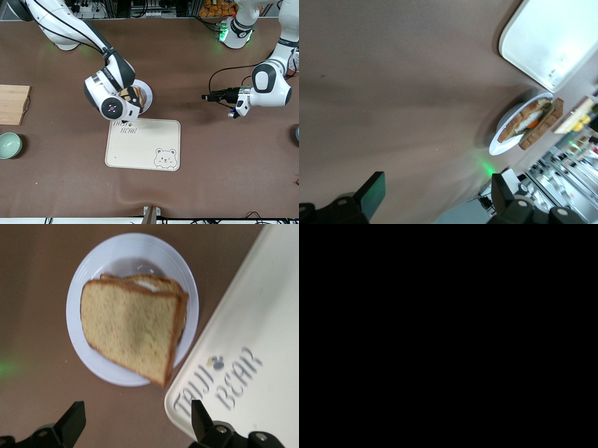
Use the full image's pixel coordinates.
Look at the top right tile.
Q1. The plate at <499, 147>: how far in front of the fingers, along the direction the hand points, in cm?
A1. roughly 32.7 centimetres

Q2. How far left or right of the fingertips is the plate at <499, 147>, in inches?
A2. 5.7 inches right

